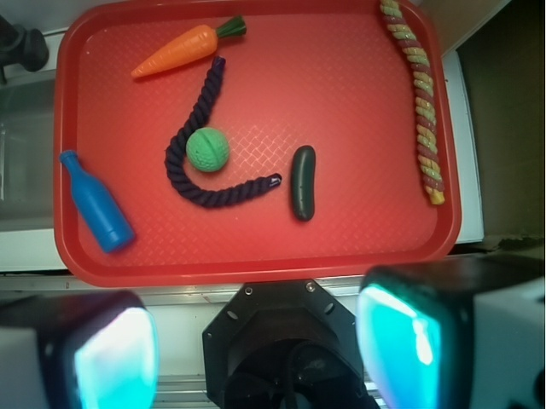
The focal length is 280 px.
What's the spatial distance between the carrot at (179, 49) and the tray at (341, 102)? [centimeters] Somewhere around 17.6 centimeters.
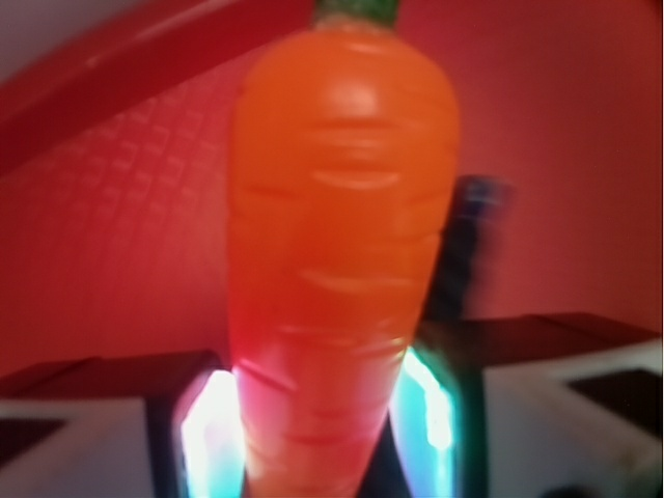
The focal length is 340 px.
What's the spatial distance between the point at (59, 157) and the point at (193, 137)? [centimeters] Somewhere around 4.8 centimeters.
